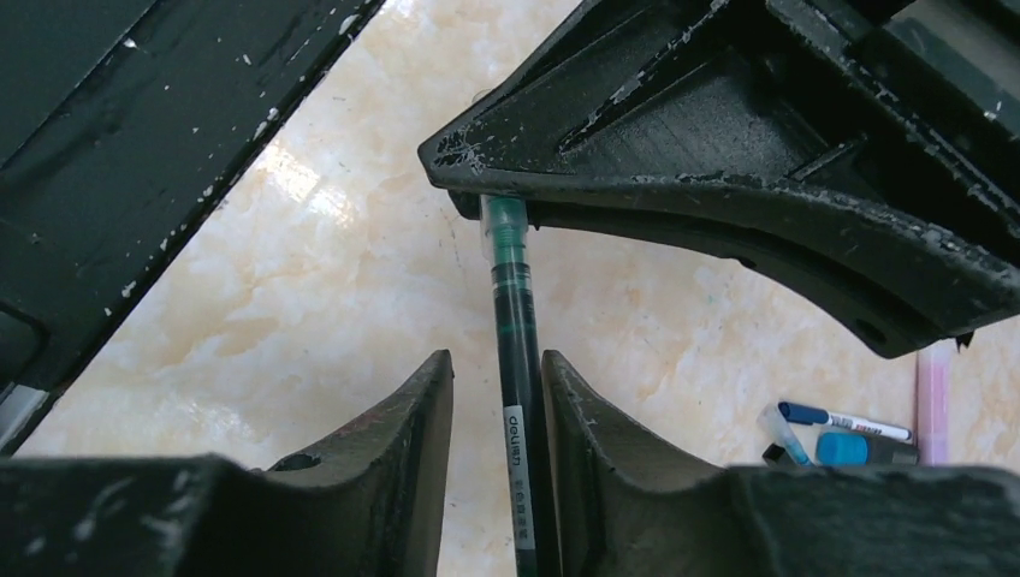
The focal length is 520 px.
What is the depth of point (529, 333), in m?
0.121
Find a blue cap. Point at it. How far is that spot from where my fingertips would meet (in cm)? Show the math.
Where the fingertips would meet: at (496, 364), depth ~ 14.9 cm
Blue cap: at (841, 450), depth ~ 37.1 cm
Forward = object depth - fingertip depth = 37.1 - 14.9 = 22.2 cm
Right of the fingertips ~ 24.2 cm
Down from the fingertips ~ 9.3 cm
Total distance = sqrt(forward**2 + right**2 + down**2) = sqrt(22.2**2 + 24.2**2 + 9.3**2) = 34.1 cm
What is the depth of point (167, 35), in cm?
22.2
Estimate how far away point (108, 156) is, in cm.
21.7
